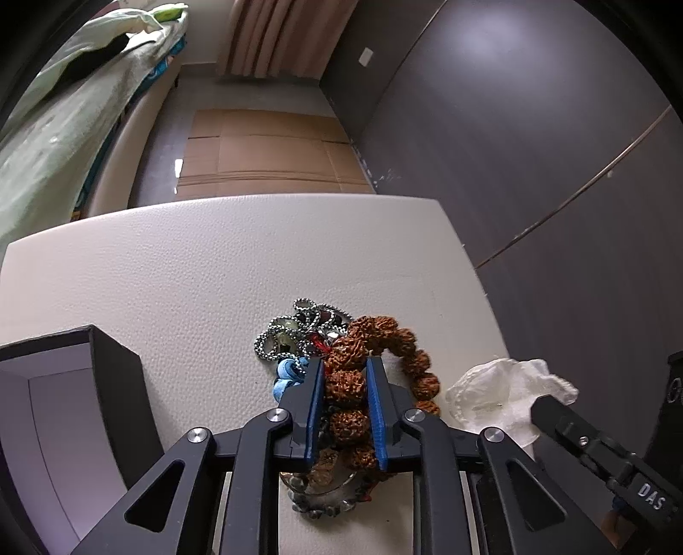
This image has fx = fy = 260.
| estimated 3D distance, the surface at column 234, row 488 to the white textured tabletop at column 192, row 273 | 13 centimetres. |
| viewer distance to the white textured tabletop at column 192, row 273 | 14 centimetres. |
| the surface at column 240, row 278 behind the surface at column 234, row 488 (depth) | 10 centimetres. |
| the surface at column 407, row 289 to the surface at column 240, row 278 dist | 12 centimetres. |
| the surface at column 407, row 289 distance from viewpoint | 19 centimetres. |
| the surface at column 533, row 434 z distance from camera | 10 centimetres. |
| camera-to-surface at column 466, row 109 distance | 50 centimetres. |
| the surface at column 325, row 363 vs the surface at column 212, row 125 closest | The surface at column 325, row 363. |
